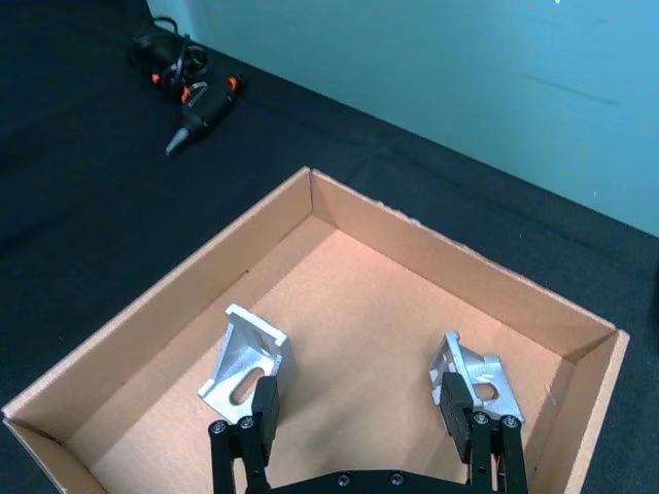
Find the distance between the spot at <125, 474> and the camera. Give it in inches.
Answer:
7.3 in
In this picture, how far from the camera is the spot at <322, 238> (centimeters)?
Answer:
27.9 cm
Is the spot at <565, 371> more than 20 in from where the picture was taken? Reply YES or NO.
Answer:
NO
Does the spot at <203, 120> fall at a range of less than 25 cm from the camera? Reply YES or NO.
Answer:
NO
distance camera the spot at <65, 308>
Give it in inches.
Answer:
9.6 in
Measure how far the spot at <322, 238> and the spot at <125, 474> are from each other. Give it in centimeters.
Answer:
17.1 cm
